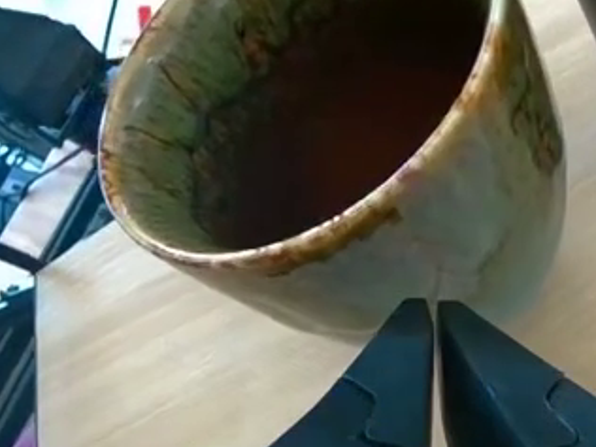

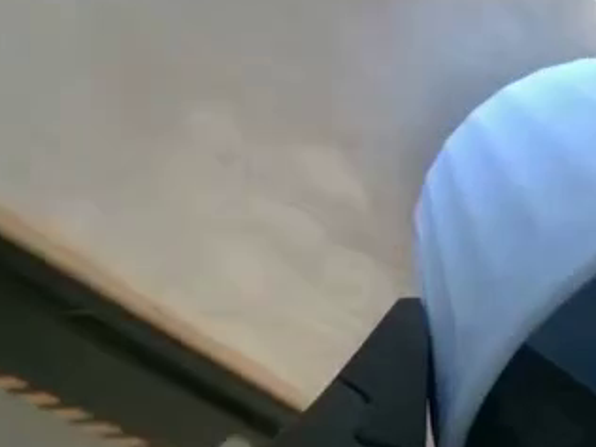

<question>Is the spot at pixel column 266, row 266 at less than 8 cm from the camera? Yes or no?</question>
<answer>no</answer>
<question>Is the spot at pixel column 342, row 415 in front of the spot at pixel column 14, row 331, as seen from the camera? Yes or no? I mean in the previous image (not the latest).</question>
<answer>yes</answer>
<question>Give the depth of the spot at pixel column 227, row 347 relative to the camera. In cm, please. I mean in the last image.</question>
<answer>17.8</answer>
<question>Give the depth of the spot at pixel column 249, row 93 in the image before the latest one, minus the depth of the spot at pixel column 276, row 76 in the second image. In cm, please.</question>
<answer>4.4</answer>
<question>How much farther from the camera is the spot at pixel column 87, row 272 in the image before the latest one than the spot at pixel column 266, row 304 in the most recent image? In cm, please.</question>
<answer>15.5</answer>
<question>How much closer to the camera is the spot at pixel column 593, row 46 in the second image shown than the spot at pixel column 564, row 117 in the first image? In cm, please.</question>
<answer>6.1</answer>
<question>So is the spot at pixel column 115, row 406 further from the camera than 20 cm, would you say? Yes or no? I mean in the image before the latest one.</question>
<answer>yes</answer>
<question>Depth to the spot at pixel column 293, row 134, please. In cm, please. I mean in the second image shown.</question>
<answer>15.3</answer>
